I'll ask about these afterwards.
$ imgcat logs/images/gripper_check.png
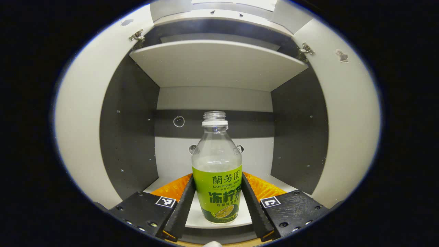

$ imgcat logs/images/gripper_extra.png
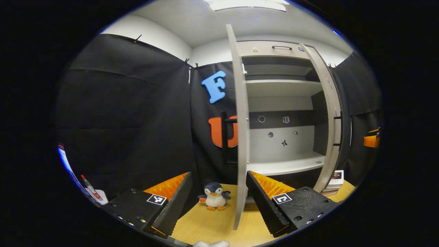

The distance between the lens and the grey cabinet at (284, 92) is 51.7 centimeters.
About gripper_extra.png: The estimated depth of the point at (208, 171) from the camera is 105.0 centimeters.
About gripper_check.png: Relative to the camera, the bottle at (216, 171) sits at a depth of 9.7 centimeters.
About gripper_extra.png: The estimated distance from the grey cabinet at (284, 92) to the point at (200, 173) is 113.2 centimeters.
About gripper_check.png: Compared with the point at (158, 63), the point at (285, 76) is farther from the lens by 5.9 centimeters.
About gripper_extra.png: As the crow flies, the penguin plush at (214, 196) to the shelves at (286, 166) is 46.2 centimeters.
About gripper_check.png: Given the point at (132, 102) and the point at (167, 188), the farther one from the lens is the point at (132, 102).
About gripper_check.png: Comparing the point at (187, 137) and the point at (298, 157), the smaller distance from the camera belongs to the point at (298, 157).
